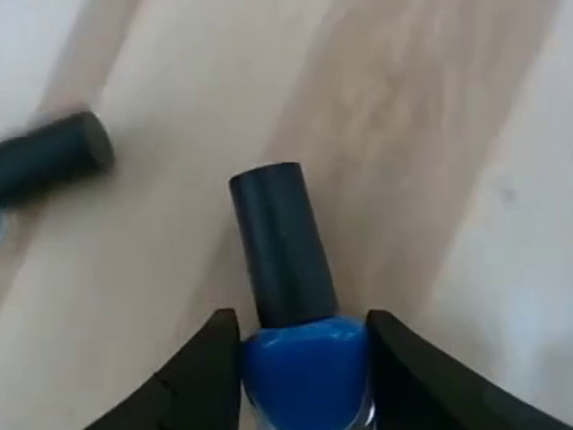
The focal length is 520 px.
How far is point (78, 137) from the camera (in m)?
0.106
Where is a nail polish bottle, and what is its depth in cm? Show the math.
Position in the image: (307, 349)
Opposite edges: (258, 331), (360, 322)
Span in the image = sqrt((360 - 258)^2 + (331 - 322)^2) = 102 px
True span: about 1.7 cm
Distance from the camera = focal length * true span / span in the image = 520 * 1.7 / 102 = 8.7 cm
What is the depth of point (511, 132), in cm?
10.3
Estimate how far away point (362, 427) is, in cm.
8.9
